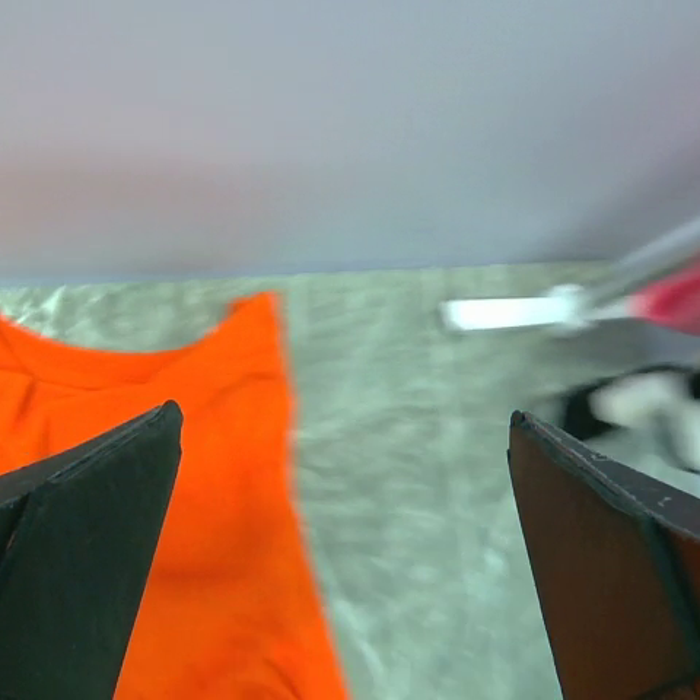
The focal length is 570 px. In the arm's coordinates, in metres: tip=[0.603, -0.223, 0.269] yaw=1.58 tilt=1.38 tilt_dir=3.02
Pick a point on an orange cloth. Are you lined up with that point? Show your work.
Orange cloth: at (3, 397)
Where the gripper would land if it went straight down: (128, 538)
Error right in the image ≈ -0.082 m
Error up in the image ≈ 0.066 m
Image right, in the arm's axes = (cos(yaw), sin(yaw)) = (cos(1.58), sin(1.58)) = (-0.009, 1.000)
Image up, in the arm's axes = (-sin(yaw), cos(yaw)) = (-1.000, -0.009)
Move = error right × image right + error up × image up = -0.082 × (-0.009, 1.000) + 0.066 × (-1.000, -0.009) = (-0.065, -0.083) m
Goal = tip + move = (0.603, -0.223) + (-0.065, -0.083) = (0.538, -0.306) m
Length of the move = √((-0.065)² + (-0.083)²) = 0.105 m
Lined up (within 0.02 m)? 0.105 ≥ 0.02, so no
